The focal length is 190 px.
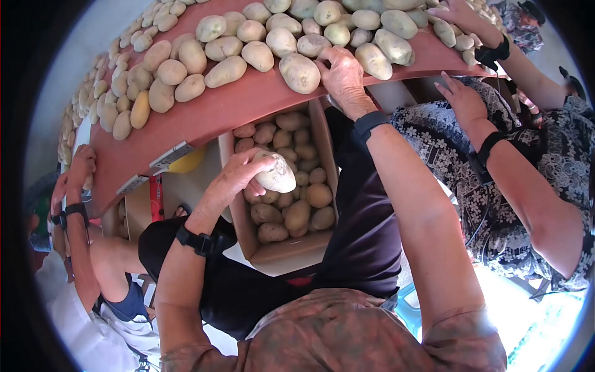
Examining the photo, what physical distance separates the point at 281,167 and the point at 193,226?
175mm

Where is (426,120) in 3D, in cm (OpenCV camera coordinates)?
(26.2, -16.8, 36.6)

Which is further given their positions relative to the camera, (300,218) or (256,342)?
(300,218)

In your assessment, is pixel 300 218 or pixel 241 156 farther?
pixel 300 218

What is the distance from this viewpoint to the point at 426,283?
0.540ft

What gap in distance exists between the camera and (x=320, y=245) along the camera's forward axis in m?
0.491

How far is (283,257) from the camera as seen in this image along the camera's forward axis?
463 millimetres

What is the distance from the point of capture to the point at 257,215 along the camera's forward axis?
0.499 metres

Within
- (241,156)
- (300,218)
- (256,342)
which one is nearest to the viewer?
(256,342)

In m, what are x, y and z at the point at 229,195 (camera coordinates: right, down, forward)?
(-0.128, 0.006, 0.269)

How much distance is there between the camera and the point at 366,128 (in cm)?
26.1

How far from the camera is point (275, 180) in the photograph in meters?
0.319

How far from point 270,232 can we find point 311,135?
32.1 centimetres

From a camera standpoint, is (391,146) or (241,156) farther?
(241,156)

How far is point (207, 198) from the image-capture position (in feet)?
0.806

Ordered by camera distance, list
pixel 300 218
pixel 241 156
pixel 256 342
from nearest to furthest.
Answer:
pixel 256 342 < pixel 241 156 < pixel 300 218

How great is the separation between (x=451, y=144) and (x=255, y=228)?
565 mm

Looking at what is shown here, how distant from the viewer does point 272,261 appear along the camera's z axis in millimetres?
457

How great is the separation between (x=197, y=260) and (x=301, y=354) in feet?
0.659

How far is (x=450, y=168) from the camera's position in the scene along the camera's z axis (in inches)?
14.49

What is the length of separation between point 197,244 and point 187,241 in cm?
1.8

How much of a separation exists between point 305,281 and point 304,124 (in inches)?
17.98

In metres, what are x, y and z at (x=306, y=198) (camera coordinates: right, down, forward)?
(-0.021, 0.018, 0.534)
